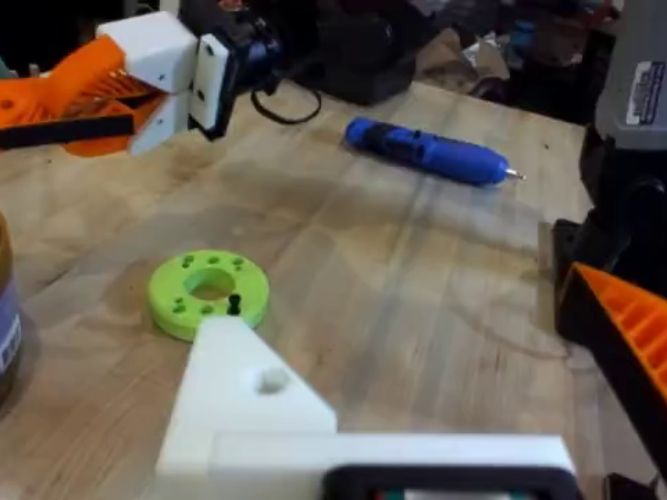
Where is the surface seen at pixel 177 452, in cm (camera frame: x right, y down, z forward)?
(-2.9, 3.8, 9.5)

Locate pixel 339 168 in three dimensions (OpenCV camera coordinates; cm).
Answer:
(0.8, -9.8, 61.2)

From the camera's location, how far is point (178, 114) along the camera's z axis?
0.367 meters

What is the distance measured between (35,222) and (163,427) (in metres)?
0.244

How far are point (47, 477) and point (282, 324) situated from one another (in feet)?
0.579

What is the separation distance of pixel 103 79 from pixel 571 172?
63.0cm

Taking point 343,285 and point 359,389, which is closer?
point 359,389

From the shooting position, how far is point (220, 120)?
37.2 centimetres

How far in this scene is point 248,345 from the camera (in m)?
0.127

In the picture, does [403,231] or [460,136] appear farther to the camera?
[460,136]

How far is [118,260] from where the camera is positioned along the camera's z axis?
0.416m

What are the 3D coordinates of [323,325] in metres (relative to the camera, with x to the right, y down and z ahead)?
(-0.008, 0.059, 0.393)

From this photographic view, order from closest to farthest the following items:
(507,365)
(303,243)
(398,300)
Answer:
(507,365) < (398,300) < (303,243)

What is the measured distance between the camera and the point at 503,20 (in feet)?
5.760

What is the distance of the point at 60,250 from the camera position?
1.361ft

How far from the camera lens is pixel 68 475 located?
270mm

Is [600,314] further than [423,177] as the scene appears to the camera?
No

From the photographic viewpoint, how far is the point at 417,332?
0.404 metres

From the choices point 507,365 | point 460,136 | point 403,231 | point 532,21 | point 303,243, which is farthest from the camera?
point 532,21

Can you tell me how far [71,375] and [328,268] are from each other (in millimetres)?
218

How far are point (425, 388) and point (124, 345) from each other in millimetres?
212

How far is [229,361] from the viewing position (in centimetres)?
12.1

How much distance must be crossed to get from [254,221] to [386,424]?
0.243 m
